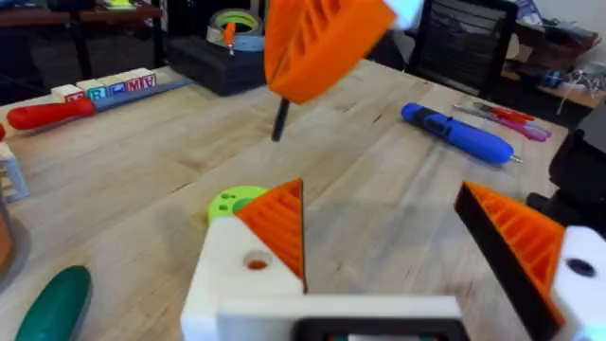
The distance between the lens and the surface at (476, 113) is 0.774 meters.
The range from the camera to the surface at (461, 223) is 0.456 meters.
Between the surface at (44, 48) and the surface at (26, 63), the one that comes first in depth is the surface at (26, 63).
Between the surface at (401, 146) and the surface at (310, 224), the one more in the foreground is the surface at (310, 224).
The distance from the camera to the surface at (408, 110) is 0.667 meters.
